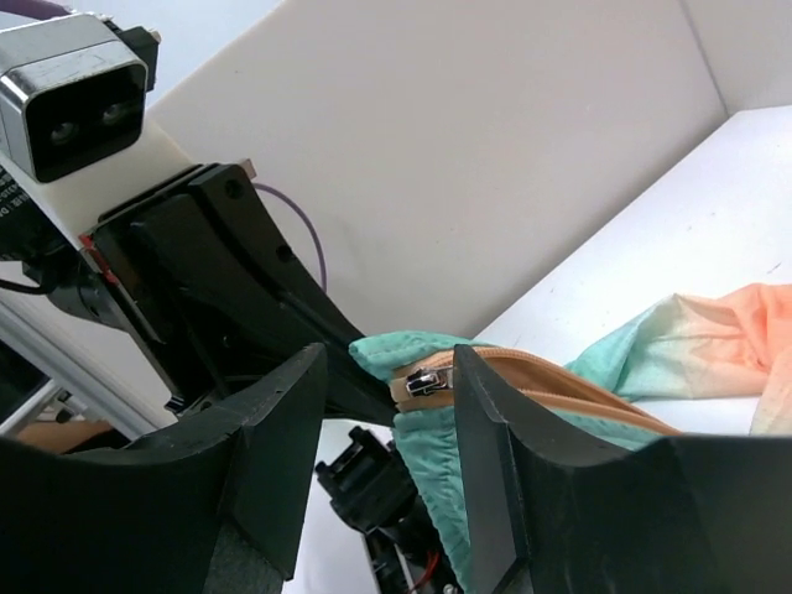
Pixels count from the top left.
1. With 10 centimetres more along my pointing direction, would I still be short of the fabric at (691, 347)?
yes
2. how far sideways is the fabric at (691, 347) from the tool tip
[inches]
right 11.3 inches
